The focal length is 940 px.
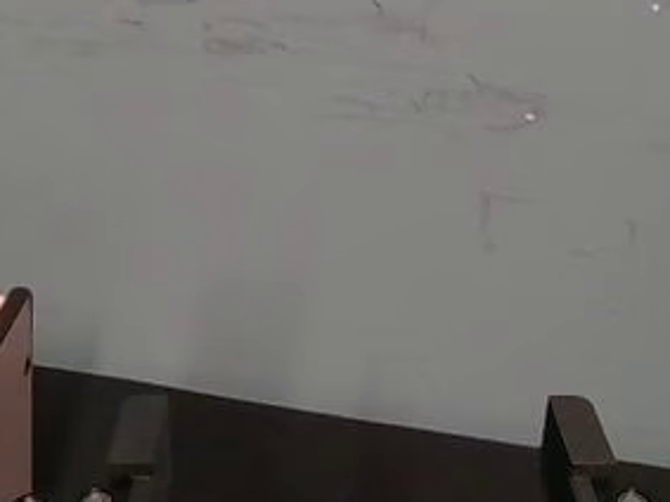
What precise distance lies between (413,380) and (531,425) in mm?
61

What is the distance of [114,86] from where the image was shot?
37.2 cm

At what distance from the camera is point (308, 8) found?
1.147 feet

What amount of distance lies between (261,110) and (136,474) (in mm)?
243

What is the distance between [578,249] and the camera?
1.314 feet

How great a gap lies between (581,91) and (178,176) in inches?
6.61

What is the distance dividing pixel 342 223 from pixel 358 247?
14 mm

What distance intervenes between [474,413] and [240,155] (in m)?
0.168

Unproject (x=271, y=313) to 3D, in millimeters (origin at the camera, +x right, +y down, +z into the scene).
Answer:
(-29, 27, 426)

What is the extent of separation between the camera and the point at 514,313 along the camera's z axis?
0.419 meters

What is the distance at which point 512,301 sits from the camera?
41.6 cm

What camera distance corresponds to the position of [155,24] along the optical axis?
357 millimetres

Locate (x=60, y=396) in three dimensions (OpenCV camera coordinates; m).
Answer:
(-0.122, 0.063, 0.421)

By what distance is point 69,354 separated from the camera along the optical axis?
44.5 centimetres

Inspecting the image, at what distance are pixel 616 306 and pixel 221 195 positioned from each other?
17.8 centimetres

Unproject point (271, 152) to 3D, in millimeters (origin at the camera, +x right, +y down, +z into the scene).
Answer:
(-27, -41, 384)

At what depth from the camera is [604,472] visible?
0.152 metres

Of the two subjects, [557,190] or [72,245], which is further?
[72,245]

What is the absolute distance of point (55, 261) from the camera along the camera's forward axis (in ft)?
1.372
